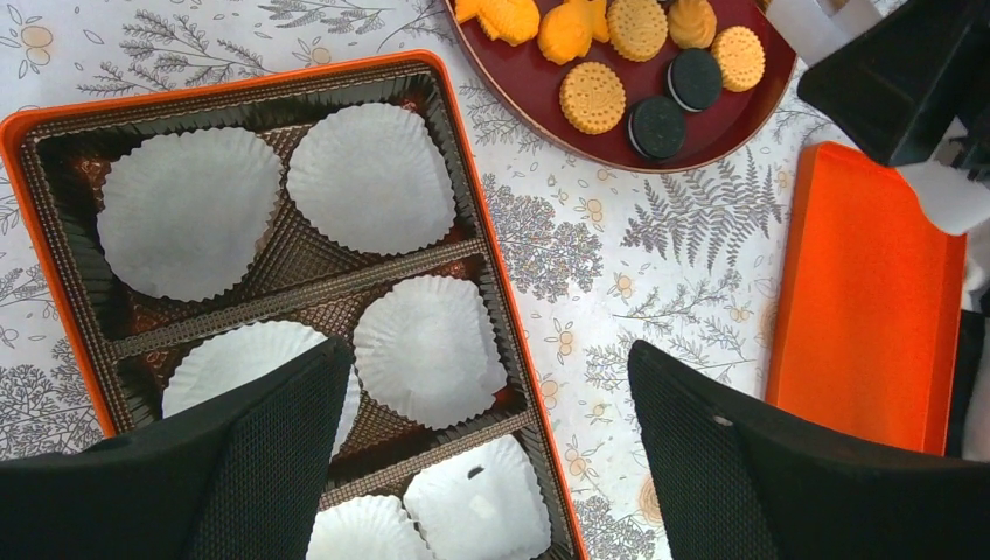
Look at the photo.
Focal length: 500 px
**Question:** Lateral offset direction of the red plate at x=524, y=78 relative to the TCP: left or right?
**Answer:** Confirmed: right.

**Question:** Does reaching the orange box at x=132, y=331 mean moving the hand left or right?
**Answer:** Hmm, left.

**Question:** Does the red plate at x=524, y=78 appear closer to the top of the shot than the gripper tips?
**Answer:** Yes.

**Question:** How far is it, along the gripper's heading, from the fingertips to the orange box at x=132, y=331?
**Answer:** I'd say 6.3cm.

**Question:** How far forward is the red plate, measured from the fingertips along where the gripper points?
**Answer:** Still 24.2cm.

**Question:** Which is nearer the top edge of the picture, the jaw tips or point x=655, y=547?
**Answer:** The jaw tips are closer to the top edge than point x=655, y=547.

